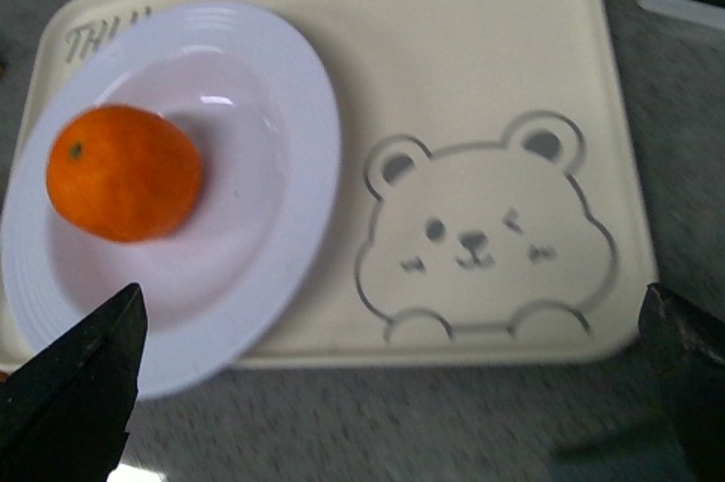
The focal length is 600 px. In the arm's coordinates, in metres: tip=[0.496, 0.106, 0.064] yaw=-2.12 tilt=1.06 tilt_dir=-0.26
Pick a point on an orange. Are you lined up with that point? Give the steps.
Orange: at (124, 172)
Spot straight below the gripper: (542, 398)
Error right in the picture: about -0.171 m
Error up in the picture: about 0.103 m
Picture right, in the arm's axes = (cos(yaw), sin(yaw)) = (cos(-2.12), sin(-2.12)) = (-0.522, -0.853)
Picture up, in the arm's axes = (-sin(yaw), cos(yaw)) = (0.853, -0.522)
Move = error right * picture right + error up * picture up = -0.171 * (-0.522, -0.853) + 0.103 * (0.853, -0.522) = (0.177, 0.092) m
Target = tip + move = (0.496, 0.106) + (0.177, 0.092) = (0.673, 0.198) m
Length of the move = sqrt(0.177^2 + 0.092^2) = 0.199 m
Lined up (within 0.02 m)? 0.199 >= 0.02, so no
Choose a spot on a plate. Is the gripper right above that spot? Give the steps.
Plate: at (225, 68)
Spot straight below the gripper: (542, 398)
Error right in the picture: about -0.151 m
Error up in the picture: about 0.187 m
Picture right, in the arm's axes = (cos(yaw), sin(yaw)) = (cos(-2.12), sin(-2.12)) = (-0.522, -0.853)
Picture up, in the arm's axes = (-sin(yaw), cos(yaw)) = (0.853, -0.522)
Move = error right * picture right + error up * picture up = -0.151 * (-0.522, -0.853) + 0.187 * (0.853, -0.522) = (0.238, 0.031) m
Target = tip + move = (0.496, 0.106) + (0.238, 0.031) = (0.734, 0.137) m
Length of the move = sqrt(0.238^2 + 0.031^2) = 0.240 m
Lined up (within 0.02 m)? 0.240 >= 0.02, so no
